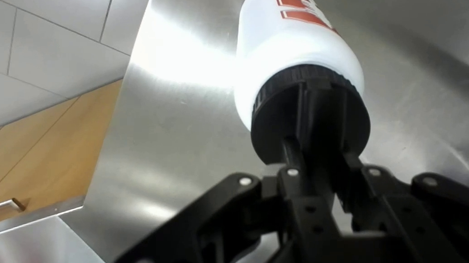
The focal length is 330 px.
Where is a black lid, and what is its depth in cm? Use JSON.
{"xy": [309, 105], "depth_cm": 14.9}
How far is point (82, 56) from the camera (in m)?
1.32
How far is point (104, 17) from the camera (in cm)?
124.4
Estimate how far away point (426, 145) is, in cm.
50.8
